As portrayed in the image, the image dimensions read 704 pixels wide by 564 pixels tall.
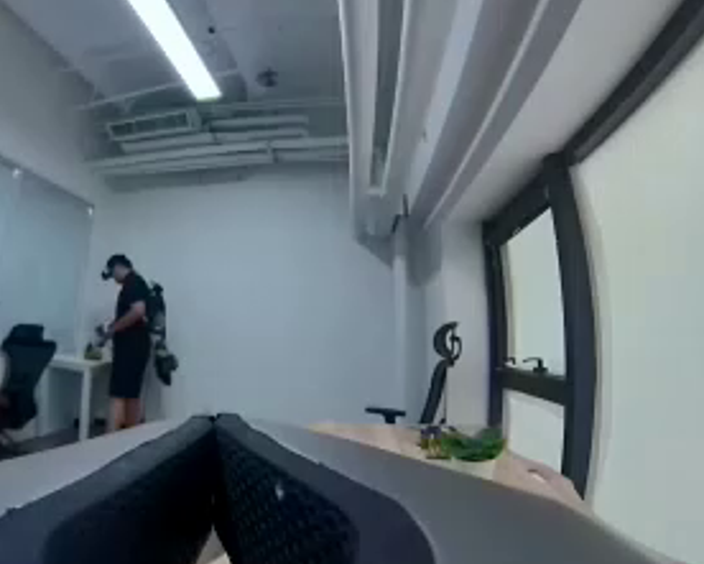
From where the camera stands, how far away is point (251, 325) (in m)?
3.453

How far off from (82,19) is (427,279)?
3.403 m

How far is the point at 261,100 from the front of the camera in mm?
3225

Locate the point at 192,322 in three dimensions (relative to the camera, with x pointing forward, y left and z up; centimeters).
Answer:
(345.3, 148.1, -42.2)

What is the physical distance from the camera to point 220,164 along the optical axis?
11.363 ft

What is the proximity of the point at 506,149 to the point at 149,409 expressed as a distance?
3.629m

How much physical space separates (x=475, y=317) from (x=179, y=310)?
2.594 m

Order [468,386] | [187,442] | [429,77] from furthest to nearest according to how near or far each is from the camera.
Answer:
1. [468,386]
2. [429,77]
3. [187,442]

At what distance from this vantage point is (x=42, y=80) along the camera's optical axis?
237.8 centimetres

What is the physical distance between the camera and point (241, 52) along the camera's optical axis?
266.8 cm

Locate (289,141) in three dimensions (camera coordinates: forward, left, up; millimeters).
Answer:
(3228, 503, 1230)

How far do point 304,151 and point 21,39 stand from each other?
2.798m

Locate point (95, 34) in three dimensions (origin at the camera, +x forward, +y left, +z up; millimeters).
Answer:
(2208, 1933, 2012)

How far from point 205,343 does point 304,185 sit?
1.803m

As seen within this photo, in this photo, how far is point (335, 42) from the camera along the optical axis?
8.783 ft

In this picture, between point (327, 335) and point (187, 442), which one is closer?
point (187, 442)

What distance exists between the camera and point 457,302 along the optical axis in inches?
95.70

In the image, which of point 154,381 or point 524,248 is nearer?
point 524,248

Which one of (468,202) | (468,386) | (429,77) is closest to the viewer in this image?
(429,77)

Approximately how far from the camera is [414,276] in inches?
125.25

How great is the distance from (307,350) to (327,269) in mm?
749

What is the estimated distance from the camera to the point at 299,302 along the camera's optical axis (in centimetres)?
348.4

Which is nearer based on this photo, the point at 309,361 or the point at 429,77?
the point at 429,77
